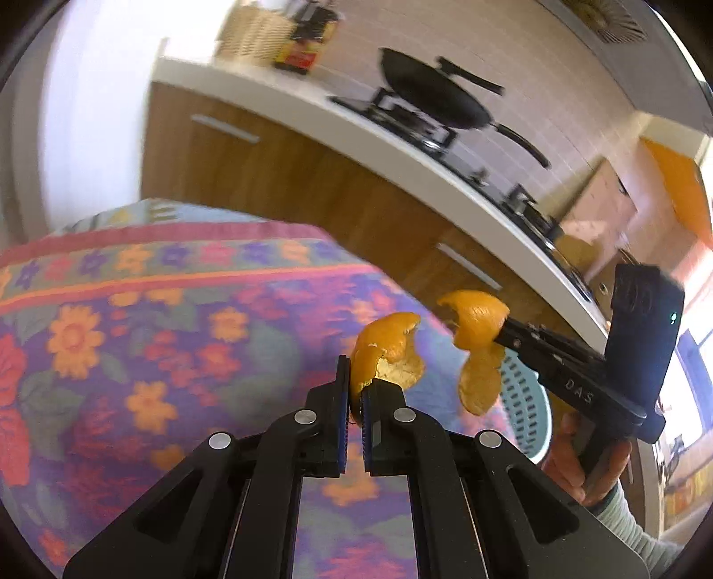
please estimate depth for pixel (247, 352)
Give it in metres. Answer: 0.174
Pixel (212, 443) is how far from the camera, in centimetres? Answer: 6.2
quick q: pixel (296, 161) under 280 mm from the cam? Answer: No.
